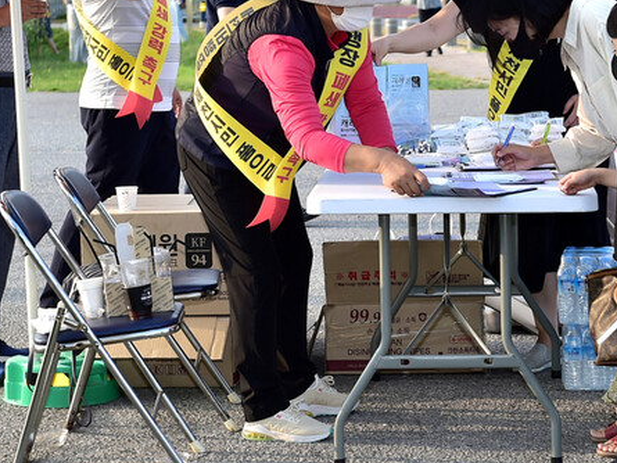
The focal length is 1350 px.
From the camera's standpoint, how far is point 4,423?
5.10 m

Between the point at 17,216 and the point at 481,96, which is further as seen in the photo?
the point at 481,96

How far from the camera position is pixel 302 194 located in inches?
381

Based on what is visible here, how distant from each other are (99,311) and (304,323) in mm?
863

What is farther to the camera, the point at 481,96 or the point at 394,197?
the point at 481,96

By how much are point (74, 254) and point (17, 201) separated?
64.3 inches

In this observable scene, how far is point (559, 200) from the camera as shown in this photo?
4.31m

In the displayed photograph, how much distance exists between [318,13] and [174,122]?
205 cm

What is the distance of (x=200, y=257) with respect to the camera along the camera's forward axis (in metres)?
5.41

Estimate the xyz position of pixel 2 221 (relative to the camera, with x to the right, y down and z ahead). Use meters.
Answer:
(-1.25, -0.04, 5.58)

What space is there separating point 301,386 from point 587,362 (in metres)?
1.17

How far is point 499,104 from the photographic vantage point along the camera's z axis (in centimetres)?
571

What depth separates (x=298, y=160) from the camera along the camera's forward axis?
4503mm

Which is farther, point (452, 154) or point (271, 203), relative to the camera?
point (452, 154)

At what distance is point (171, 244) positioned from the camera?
5.40m

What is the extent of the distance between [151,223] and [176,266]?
20 centimetres

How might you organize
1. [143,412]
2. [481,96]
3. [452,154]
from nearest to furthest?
1. [143,412]
2. [452,154]
3. [481,96]

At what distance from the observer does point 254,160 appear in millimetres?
4506

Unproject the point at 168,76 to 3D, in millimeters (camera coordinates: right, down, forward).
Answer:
(-645, -714, 6252)

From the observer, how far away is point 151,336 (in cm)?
440

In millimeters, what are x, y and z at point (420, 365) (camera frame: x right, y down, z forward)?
(386, 459, 4619)

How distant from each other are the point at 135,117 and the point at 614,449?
104 inches

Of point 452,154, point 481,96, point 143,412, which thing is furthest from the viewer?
point 481,96
